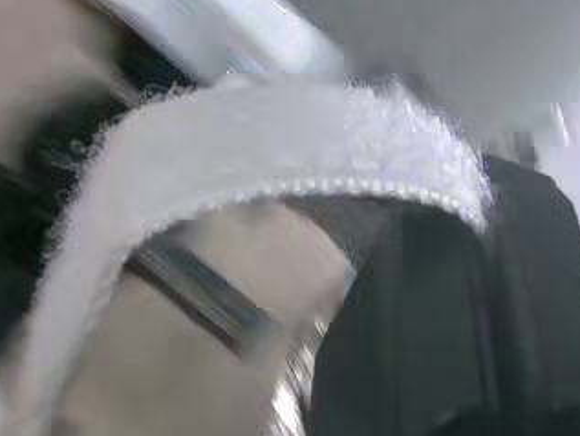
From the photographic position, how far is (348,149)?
2.67 inches

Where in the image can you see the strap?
(258, 152)

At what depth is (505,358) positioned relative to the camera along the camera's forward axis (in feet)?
0.201

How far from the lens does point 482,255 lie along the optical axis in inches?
2.64

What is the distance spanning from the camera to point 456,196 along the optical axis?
70mm

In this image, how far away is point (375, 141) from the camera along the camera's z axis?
6.9cm

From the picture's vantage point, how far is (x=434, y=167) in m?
0.070

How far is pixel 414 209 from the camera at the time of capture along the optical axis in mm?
70

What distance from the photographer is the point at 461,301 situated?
63mm
